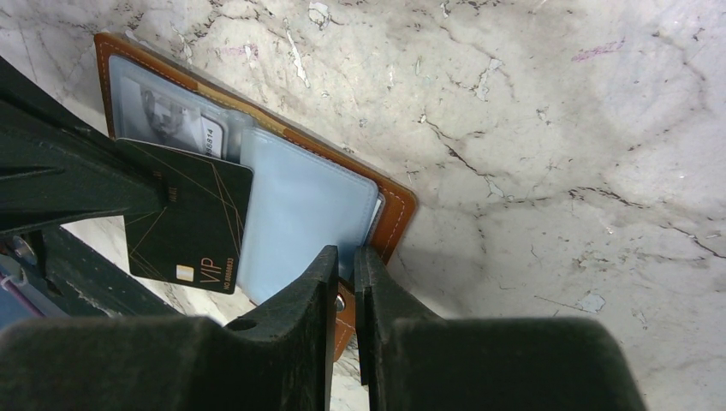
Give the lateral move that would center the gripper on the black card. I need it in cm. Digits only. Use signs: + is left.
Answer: 7.9
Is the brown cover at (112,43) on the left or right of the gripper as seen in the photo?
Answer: left
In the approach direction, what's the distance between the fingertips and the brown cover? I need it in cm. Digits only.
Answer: 8.0
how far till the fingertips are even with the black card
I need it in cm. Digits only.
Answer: 2.1
